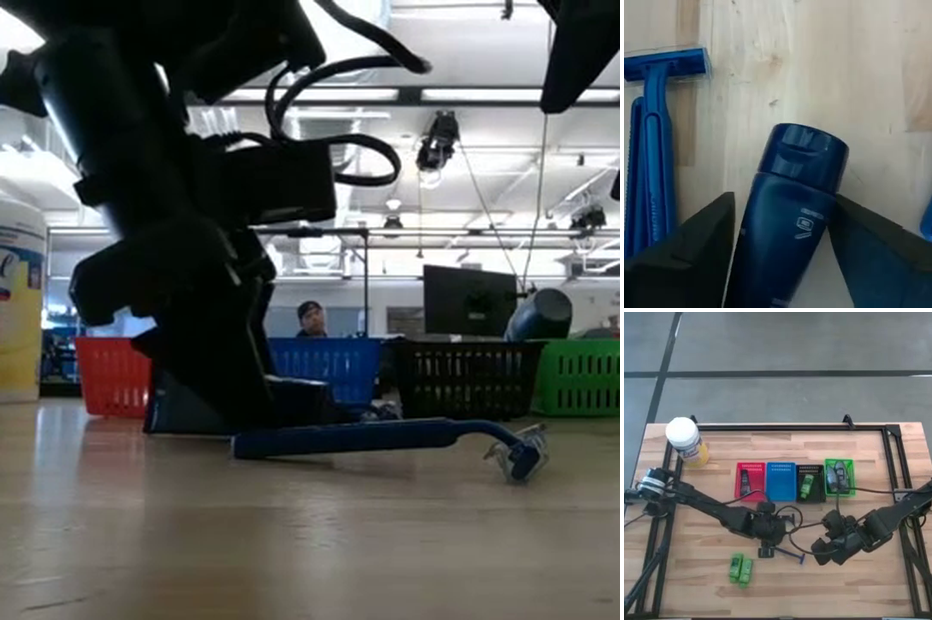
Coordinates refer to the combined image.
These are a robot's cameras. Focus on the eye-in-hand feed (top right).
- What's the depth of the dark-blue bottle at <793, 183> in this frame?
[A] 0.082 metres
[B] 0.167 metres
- [A] 0.082 metres
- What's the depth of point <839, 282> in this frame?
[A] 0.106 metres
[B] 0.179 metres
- [A] 0.106 metres
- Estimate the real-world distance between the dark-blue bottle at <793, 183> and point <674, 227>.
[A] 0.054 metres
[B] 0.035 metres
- [A] 0.054 metres
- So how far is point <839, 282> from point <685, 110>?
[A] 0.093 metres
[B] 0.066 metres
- [A] 0.093 metres
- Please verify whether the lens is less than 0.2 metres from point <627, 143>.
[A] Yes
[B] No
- [A] Yes
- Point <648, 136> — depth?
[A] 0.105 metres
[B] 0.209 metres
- [A] 0.105 metres
